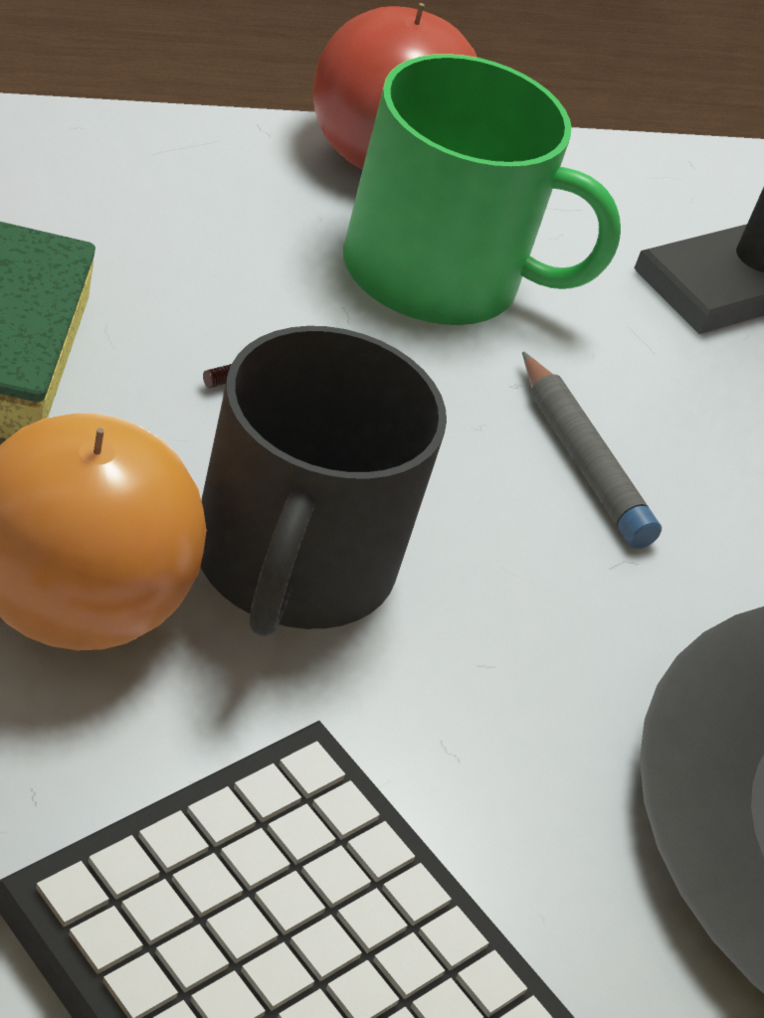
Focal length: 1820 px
> How far is the marker @ (x=592, y=456) from me, looking through this camera? (in centimetres)
76.8 centimeters
> dist the marker @ (x=592, y=456) to the mug @ (x=460, y=208)? (in centimetres)
12.2 centimeters
> Depth-wise, which is further back, point (x=627, y=218) or point (x=308, y=457)?
point (x=627, y=218)
> If you measured from the camera, would point (x=286, y=610) or the mug @ (x=460, y=208) be closer?
point (x=286, y=610)
> State how much farther from the camera point (x=364, y=76) is than point (x=75, y=690). (in centimetres)
21.1 centimeters
